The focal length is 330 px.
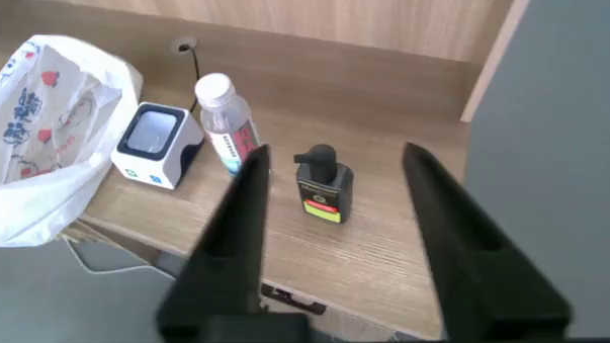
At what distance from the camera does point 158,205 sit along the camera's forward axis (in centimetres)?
51.1

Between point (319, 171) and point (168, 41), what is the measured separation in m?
0.574

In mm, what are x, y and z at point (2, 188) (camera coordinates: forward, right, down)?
(468, -429, 25)

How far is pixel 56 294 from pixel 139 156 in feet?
3.518

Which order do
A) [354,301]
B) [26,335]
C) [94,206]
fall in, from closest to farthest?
1. [354,301]
2. [94,206]
3. [26,335]

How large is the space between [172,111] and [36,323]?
3.771 feet

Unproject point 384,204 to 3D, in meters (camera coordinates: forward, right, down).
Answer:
(0.476, 0.115, 0.048)

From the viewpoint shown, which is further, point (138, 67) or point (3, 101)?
point (138, 67)

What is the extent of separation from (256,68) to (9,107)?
42.6 centimetres

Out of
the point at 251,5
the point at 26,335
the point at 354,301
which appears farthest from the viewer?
the point at 26,335

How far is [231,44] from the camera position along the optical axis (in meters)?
0.720

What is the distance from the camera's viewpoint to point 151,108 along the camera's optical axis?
1.722 ft

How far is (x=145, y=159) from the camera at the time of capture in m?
0.486

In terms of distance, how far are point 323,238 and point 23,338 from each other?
1284 mm

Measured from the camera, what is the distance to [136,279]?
3.880 feet

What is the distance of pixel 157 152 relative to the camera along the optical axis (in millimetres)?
489

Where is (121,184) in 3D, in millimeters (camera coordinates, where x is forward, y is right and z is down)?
(539, -299, 22)

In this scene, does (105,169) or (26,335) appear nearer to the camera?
(105,169)

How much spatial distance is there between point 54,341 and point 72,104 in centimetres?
93.0

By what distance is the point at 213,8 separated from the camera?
72.2 cm

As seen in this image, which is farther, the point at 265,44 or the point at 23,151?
the point at 265,44

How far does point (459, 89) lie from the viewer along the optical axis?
22.80 inches

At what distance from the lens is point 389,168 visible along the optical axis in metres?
0.507
